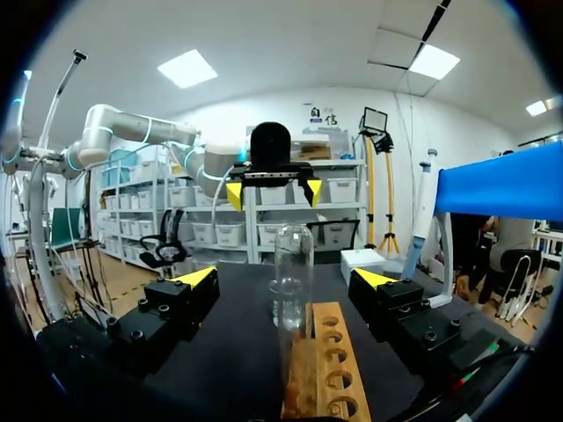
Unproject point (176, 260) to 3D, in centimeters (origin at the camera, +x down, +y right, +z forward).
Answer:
(55.4, -109.1, 157.7)

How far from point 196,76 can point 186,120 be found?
0.986m

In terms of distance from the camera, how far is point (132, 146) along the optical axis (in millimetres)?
2515

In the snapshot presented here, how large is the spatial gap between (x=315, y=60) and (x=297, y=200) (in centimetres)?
167.2

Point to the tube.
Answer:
(292,280)

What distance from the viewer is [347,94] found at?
2180mm

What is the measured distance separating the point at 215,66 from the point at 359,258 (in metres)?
2.411

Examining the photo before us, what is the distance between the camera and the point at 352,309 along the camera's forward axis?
1.036 feet

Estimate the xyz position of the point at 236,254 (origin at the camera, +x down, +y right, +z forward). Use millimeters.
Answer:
(593, -592, 2142)

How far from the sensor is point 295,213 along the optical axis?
7.131 feet

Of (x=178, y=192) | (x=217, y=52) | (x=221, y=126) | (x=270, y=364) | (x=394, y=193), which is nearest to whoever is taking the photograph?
(x=270, y=364)

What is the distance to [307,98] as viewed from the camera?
2.263 meters

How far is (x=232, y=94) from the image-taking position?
2.335 meters

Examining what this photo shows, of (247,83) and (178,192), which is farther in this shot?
(247,83)

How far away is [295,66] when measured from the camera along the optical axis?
5.909ft

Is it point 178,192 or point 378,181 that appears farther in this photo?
point 378,181

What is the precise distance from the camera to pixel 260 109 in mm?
2356

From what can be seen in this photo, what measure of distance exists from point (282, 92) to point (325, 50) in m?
0.953
